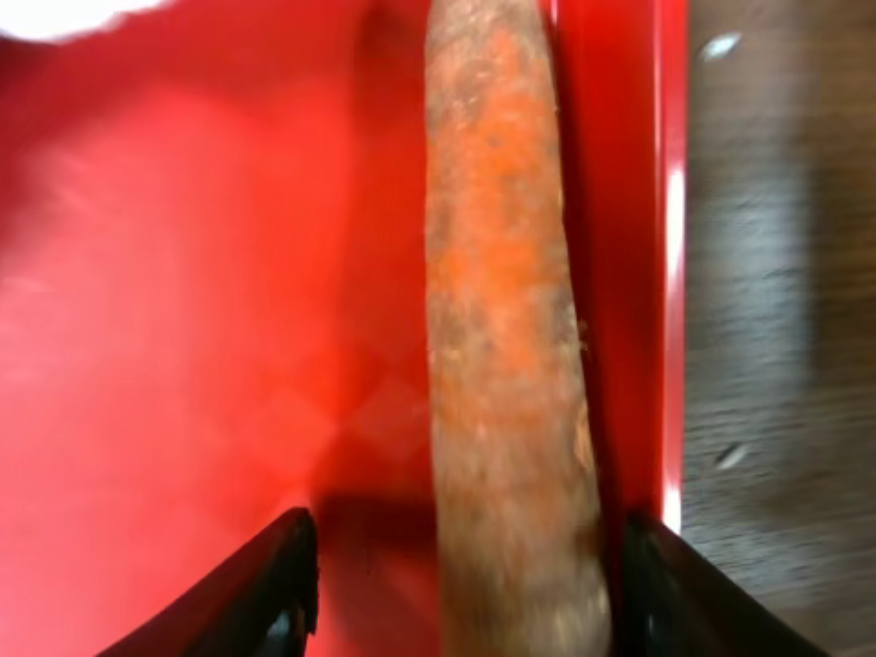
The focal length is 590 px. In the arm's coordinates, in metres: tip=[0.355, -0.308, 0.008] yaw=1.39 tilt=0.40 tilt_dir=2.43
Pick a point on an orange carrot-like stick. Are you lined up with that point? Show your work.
Orange carrot-like stick: at (526, 599)
Going straight down, the gripper lands at: (467, 540)
Offset right in the image ≈ 0.005 m
Offset up in the image ≈ -0.002 m
Image right, in the arm's axes = (cos(yaw), sin(yaw)) = (cos(1.39), sin(1.39)) = (0.180, 0.984)
Image up, in the arm's axes = (-sin(yaw), cos(yaw)) = (-0.984, 0.180)
Move = offset right × image right + offset up × image up = 0.005 × (0.180, 0.984) + (-0.002) × (-0.984, 0.180) = (0.003, 0.005) m
Goal = tip + move = (0.355, -0.308) + (0.003, 0.005) = (0.358, -0.303) m
Length of the move = √(0.003² + 0.005²) = 0.006 m
Lined up (within 0.02 m)? 0.006 < 0.02, so yes
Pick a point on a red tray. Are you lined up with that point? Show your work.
Red tray: at (156, 347)
Going straight down, the gripper lands at: (467, 540)
Offset right in the image ≈ -0.048 m
Offset up in the image ≈ 0.030 m
Image right, in the arm's axes = (cos(yaw), sin(yaw)) = (cos(1.39), sin(1.39)) = (0.180, 0.984)
Image up, in the arm's axes = (-sin(yaw), cos(yaw)) = (-0.984, 0.180)
Move = offset right × image right + offset up × image up = -0.048 × (0.180, 0.984) + 0.030 × (-0.984, 0.180) = (-0.038, -0.042) m
Goal = tip + move = (0.355, -0.308) + (-0.038, -0.042) = (0.317, -0.350) m
Length of the move = √((-0.038)² + (-0.042)²) = 0.057 m
Lined up (within 0.02 m)? 0.057 ≥ 0.02, so no
